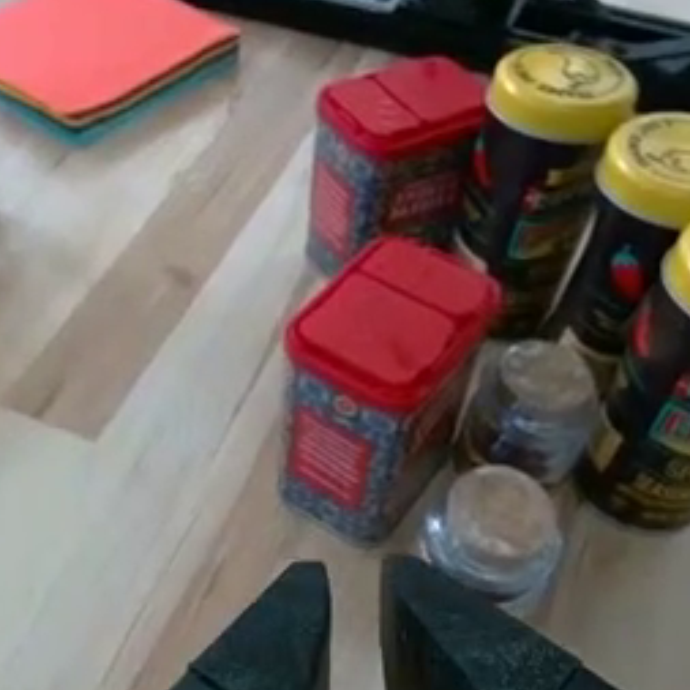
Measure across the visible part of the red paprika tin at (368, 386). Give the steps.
Actual span ≈ 9.8 cm
Endpoints: (322, 521), (417, 245)
Apparent span = √((417 - 322)² + (521 - 245)²) = 292 px
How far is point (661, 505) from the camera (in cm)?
30.7
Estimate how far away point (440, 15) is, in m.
0.504
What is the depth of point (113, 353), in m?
0.369
